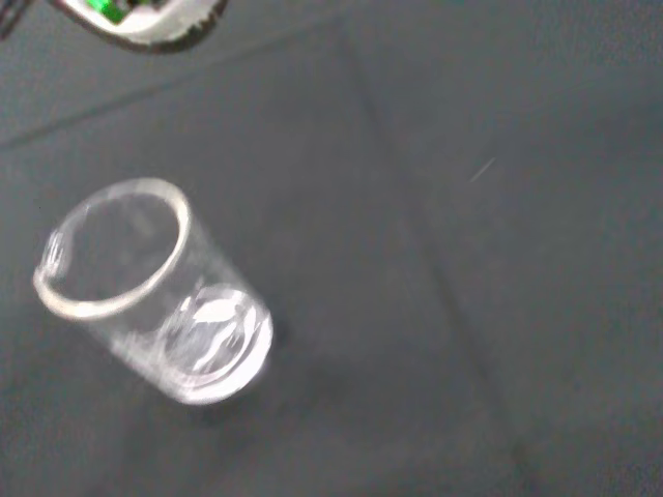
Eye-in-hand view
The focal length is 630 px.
(1) Tell me the distance from the camera to the point at 242,186.
A. 0.817 meters B. 0.403 meters
Solution: B
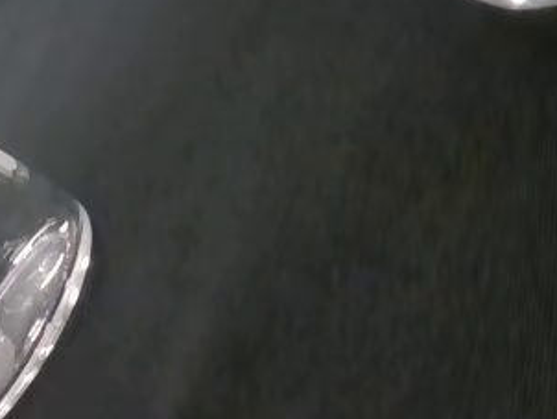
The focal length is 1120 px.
(2) Tell me the distance from the camera to the point at 419,56.
A. 0.164 meters B. 0.116 meters C. 0.233 meters D. 0.082 meters
Solution: A
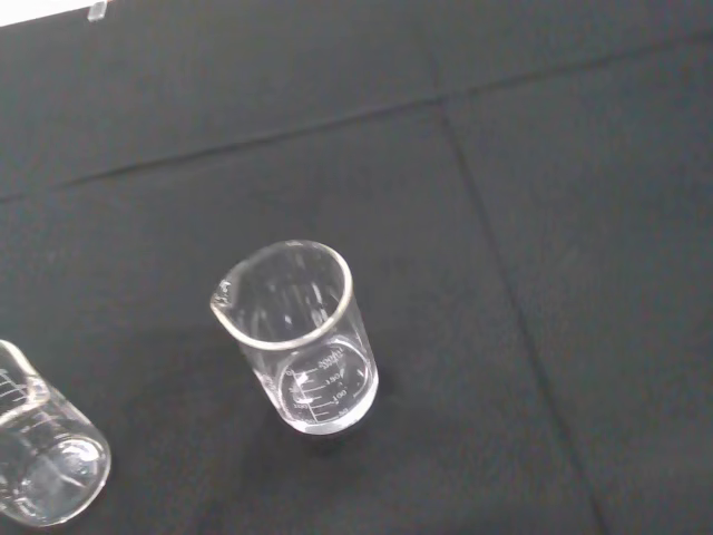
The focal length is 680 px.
(3) Tell me the distance from the camera to the point at 391,373.
A. 0.409 meters B. 0.222 meters
Solution: A
